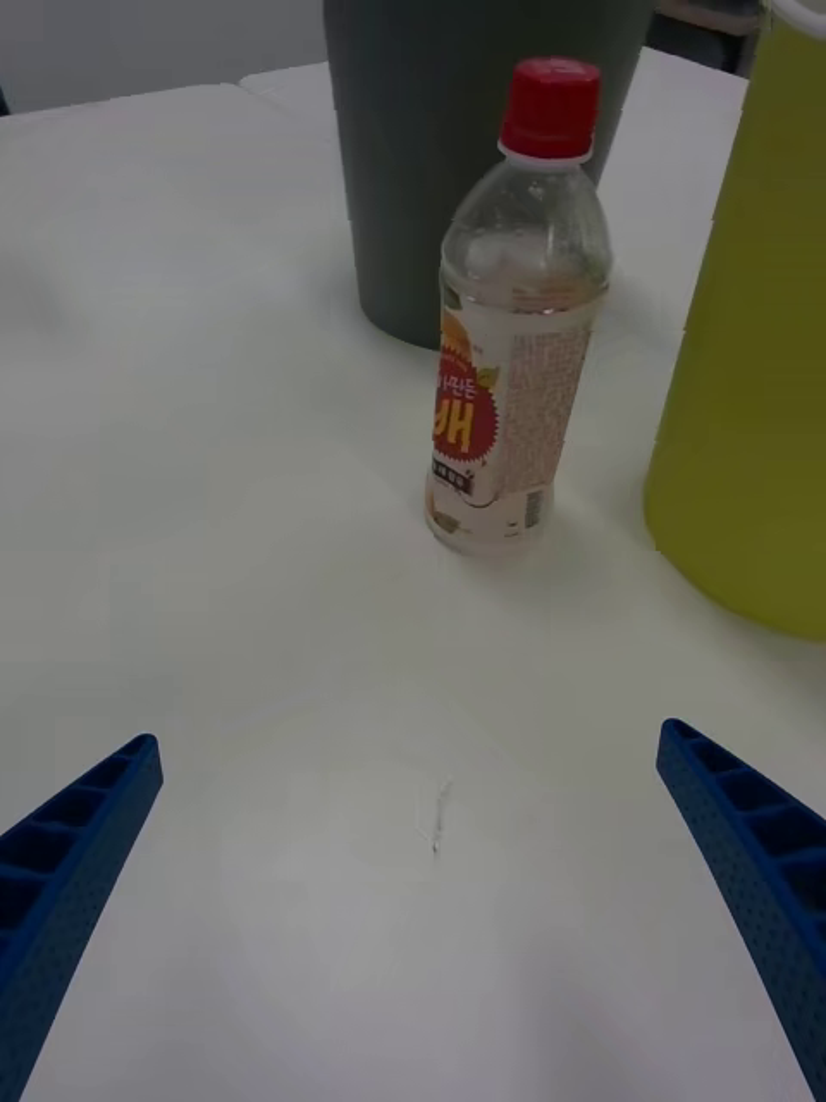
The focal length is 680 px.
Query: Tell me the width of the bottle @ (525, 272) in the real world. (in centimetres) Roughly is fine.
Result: about 6cm
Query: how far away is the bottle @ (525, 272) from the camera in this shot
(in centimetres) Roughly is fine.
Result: about 24cm
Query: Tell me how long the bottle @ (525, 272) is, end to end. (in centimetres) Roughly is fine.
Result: about 20cm
